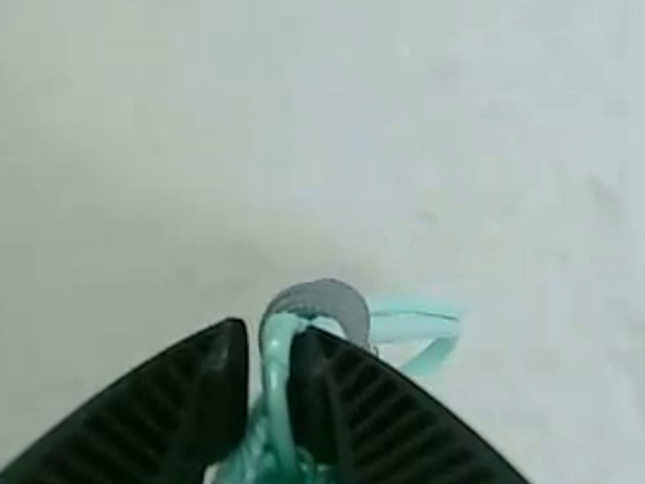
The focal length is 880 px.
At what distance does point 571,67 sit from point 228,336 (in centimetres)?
19.4

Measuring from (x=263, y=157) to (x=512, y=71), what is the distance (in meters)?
0.088

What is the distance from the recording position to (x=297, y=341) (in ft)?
0.456

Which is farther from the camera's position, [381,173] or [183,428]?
[381,173]

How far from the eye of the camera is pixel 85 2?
0.317 meters

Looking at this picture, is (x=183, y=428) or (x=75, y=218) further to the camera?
(x=75, y=218)

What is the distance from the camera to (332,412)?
0.391ft

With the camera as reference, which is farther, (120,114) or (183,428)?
(120,114)

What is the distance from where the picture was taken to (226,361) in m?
0.127

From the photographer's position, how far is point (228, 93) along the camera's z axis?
30.6 centimetres

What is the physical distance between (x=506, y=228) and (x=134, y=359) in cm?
13.4

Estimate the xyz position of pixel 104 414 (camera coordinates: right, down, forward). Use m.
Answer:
(-0.027, 0.021, 0.110)

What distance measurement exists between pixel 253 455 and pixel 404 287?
164 millimetres

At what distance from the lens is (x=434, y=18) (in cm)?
29.5

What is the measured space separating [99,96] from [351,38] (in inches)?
3.65

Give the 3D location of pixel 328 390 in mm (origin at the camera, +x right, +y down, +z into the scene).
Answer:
(1, 21, 122)

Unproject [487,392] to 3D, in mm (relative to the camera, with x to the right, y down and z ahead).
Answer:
(53, 49, 287)

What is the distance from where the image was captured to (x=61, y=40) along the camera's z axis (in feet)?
1.041

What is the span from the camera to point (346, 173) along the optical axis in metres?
0.297

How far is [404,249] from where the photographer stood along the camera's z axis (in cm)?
29.3
